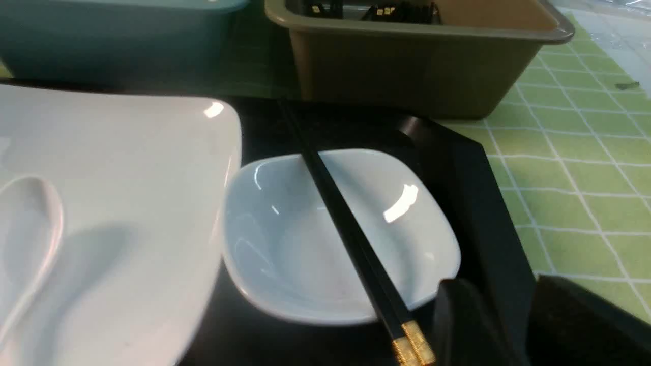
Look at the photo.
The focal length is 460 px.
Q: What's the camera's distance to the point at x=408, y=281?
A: approximately 0.240 metres
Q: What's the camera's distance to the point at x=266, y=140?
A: approximately 0.346 metres
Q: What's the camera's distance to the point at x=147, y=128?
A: approximately 0.328 metres
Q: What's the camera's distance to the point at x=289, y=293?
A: approximately 0.238 metres
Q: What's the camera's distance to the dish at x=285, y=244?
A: approximately 0.269 metres
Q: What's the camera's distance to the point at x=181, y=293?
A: approximately 0.233 metres
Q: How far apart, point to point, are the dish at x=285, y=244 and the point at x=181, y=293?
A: approximately 0.064 metres
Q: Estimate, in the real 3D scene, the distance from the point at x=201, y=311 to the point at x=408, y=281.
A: approximately 0.104 metres
